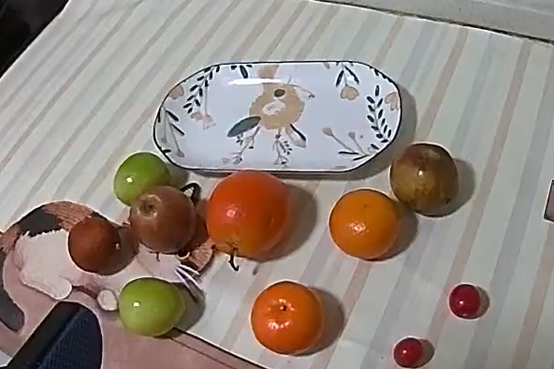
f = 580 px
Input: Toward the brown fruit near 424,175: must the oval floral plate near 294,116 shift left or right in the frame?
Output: Right
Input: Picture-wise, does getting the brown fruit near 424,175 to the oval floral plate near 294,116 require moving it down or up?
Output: Up
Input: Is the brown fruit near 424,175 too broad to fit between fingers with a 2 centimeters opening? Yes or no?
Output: Yes
